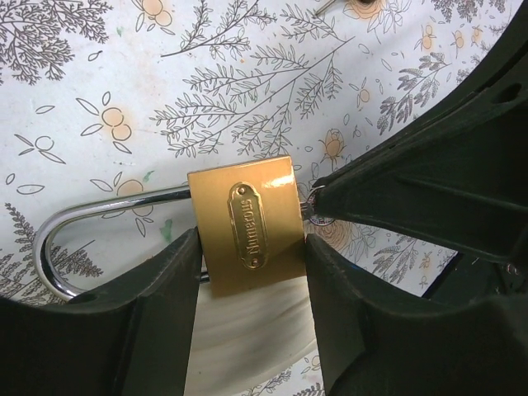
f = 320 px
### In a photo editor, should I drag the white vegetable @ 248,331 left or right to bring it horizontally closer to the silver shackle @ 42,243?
Left

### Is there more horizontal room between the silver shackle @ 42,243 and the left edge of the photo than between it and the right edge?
No

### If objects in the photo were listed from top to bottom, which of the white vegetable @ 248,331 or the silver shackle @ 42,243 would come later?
The white vegetable

